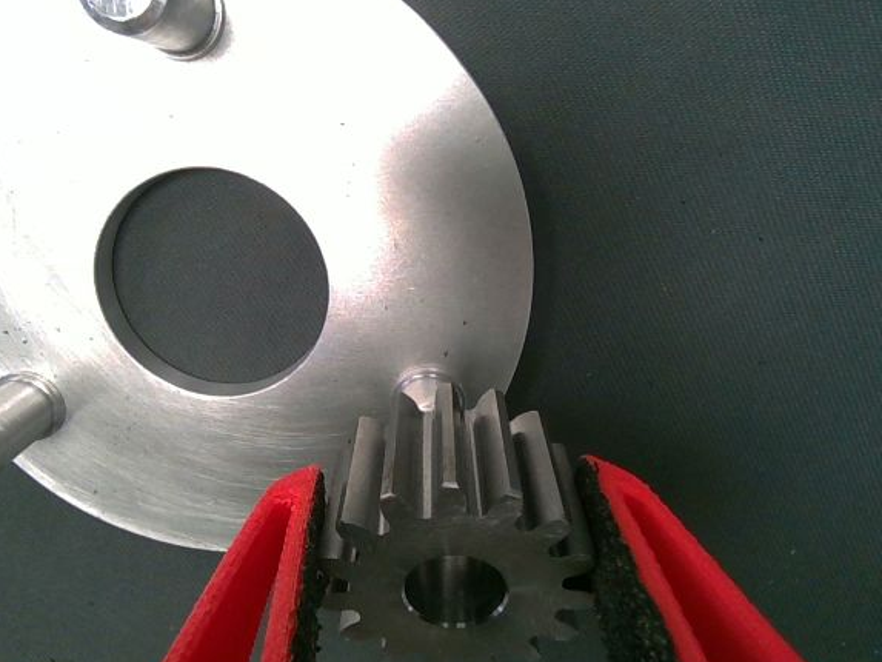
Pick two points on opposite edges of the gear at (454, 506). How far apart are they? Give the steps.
Physical size ≈ 4.2 cm
Opposite edges: (449, 383), (461, 655)
Size in pixels = √((461 − 449)² + (655 − 383)²) = 272 px
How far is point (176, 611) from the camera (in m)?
0.17
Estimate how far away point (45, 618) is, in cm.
17.3
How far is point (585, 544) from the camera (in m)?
0.08
